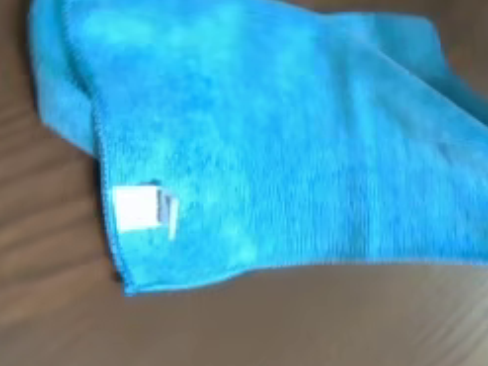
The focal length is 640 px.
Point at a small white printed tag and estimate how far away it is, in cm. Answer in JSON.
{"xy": [145, 204], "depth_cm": 31.2}
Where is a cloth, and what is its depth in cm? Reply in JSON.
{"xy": [279, 121], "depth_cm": 35.9}
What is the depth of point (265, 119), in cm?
35.6
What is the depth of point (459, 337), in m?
0.414
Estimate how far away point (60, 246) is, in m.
0.296
